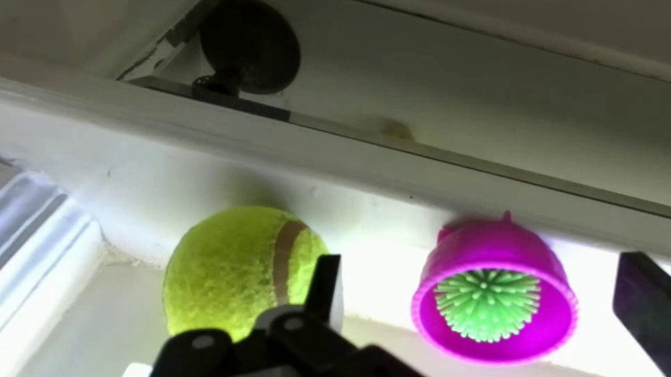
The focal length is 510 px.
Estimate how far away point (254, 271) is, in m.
0.167
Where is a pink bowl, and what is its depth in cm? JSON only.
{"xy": [489, 243], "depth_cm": 18.2}
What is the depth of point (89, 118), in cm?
19.3
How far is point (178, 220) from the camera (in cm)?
22.1
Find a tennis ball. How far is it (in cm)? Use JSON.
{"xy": [239, 271], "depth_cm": 16.6}
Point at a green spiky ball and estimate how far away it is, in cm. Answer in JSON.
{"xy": [486, 297], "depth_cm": 19.2}
